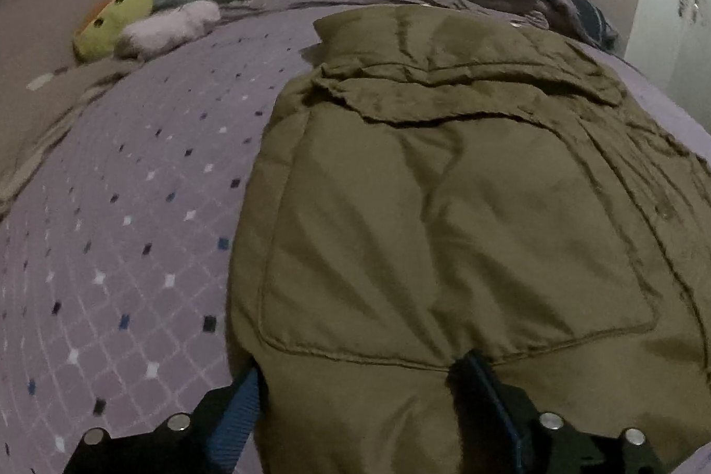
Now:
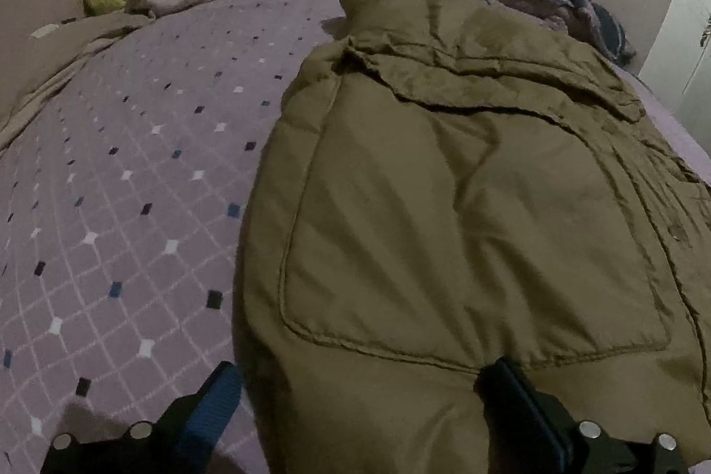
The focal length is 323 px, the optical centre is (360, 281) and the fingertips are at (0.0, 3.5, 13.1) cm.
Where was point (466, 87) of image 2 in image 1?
[437, 98]
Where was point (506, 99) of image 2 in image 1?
[473, 105]
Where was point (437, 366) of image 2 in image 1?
[403, 366]
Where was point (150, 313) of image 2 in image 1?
[154, 339]
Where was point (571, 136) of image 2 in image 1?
[542, 131]
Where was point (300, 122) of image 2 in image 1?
[273, 156]
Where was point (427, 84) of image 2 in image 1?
[397, 101]
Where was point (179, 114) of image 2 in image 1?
[170, 158]
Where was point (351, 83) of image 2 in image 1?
[319, 113]
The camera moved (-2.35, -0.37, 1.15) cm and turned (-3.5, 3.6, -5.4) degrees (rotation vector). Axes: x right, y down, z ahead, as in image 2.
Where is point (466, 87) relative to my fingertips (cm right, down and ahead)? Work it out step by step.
In image 1: (437, 98)
Lens distortion: too large to triangulate
Estimated depth ~ 21.2 cm
Right of the camera ~ 8.4 cm
Down from the camera ~ -15.4 cm
Offset = (right, down, depth) - fingertips = (8.4, -15.4, 21.2) - (0.0, 3.5, 13.1) = (8.4, -18.9, 8.1) cm
Between the fingers? no
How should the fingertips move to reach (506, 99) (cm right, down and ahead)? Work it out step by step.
In image 1: (473, 105)
Lens distortion: too large to triangulate
Estimated depth ~ 19.5 cm
Right of the camera ~ 10.9 cm
Down from the camera ~ -13.6 cm
Offset = (right, down, depth) - fingertips = (10.9, -13.6, 19.5) - (0.0, 3.5, 13.1) = (10.9, -17.1, 6.4) cm
Between the fingers? no
